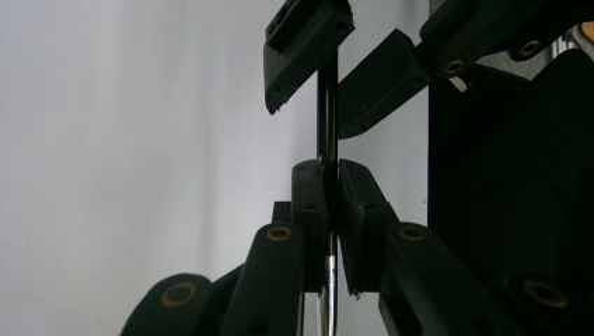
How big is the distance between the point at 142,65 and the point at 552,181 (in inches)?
11.85

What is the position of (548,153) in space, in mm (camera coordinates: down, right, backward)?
(-11, 192, -231)

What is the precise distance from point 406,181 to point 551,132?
0.13m

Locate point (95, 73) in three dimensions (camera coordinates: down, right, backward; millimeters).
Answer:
(-58, -124, -186)

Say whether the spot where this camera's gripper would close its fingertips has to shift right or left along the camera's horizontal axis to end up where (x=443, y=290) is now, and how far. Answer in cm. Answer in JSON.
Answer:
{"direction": "right", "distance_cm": 1.6}

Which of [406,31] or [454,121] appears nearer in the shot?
[406,31]

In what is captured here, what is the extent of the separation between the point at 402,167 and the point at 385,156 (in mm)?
14

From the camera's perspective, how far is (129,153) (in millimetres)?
183

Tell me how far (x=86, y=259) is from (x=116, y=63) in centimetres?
11.9

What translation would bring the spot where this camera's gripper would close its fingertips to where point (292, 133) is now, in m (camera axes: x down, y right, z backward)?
(-0.030, -0.013, -0.085)

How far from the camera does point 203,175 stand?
7.38 inches

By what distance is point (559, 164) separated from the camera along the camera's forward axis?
0.745 ft

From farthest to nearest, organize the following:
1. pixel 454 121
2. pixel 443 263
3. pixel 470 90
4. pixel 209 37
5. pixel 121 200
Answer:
pixel 470 90 → pixel 454 121 → pixel 209 37 → pixel 121 200 → pixel 443 263

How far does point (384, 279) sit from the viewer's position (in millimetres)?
78

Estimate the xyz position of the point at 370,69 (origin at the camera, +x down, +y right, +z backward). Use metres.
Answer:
(-0.036, 0.027, -0.110)

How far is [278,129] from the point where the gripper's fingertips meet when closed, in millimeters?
93

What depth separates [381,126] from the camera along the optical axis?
20.8cm

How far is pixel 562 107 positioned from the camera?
0.23 metres

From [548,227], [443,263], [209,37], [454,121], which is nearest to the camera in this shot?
[443,263]

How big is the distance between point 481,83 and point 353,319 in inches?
12.79

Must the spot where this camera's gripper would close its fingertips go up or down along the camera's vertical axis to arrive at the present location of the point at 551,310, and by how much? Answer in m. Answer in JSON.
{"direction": "down", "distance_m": 0.017}

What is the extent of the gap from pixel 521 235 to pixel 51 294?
309 mm

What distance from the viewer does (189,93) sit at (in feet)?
0.63

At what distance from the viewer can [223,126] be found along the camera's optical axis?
0.19m

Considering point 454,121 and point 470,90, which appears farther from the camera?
point 470,90

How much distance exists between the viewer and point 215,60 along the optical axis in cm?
19.8

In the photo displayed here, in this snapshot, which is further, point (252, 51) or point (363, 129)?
point (252, 51)
